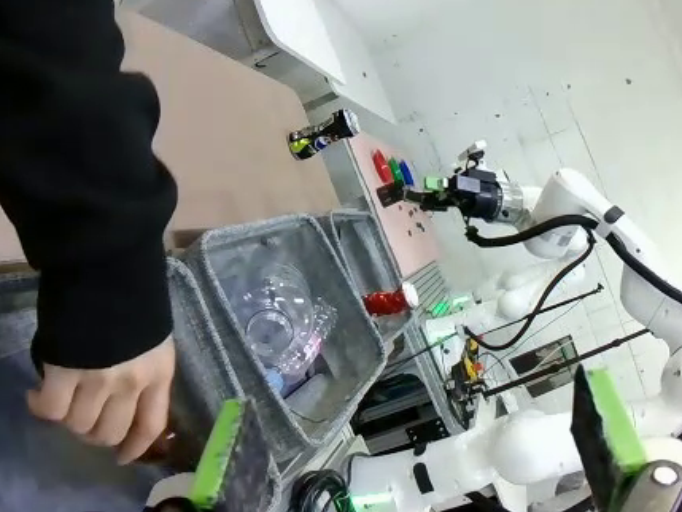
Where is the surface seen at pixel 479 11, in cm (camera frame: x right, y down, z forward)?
(80.5, -145.8, 315.5)

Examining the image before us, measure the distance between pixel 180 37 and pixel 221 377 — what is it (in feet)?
1.773

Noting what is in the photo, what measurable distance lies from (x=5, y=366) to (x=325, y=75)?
144.6 centimetres

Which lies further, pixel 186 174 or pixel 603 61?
pixel 603 61

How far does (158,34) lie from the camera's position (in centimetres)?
72.2

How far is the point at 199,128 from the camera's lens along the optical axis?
0.751m

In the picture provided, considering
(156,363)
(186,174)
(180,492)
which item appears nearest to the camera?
(180,492)

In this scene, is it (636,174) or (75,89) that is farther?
(636,174)

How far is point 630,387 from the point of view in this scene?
122.04 inches

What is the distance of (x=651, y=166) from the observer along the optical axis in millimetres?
2910

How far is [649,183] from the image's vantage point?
2.926 meters

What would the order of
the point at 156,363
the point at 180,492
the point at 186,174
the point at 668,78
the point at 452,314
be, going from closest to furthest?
the point at 180,492 < the point at 156,363 < the point at 186,174 < the point at 452,314 < the point at 668,78

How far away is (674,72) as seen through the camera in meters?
2.787

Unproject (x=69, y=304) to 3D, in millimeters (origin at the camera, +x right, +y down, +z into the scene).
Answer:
(-138, 25, 269)

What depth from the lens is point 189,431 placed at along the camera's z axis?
1.545 ft

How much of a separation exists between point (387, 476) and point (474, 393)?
56.90 inches

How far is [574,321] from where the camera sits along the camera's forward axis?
9.866 feet

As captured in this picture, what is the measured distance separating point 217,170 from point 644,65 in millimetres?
2990

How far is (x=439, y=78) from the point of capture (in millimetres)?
3286

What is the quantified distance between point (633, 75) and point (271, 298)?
3.120 meters

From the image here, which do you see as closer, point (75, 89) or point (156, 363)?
point (75, 89)

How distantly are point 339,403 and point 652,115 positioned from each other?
3.007 m

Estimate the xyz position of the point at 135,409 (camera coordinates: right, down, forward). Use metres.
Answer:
(-0.120, 0.089, 0.314)
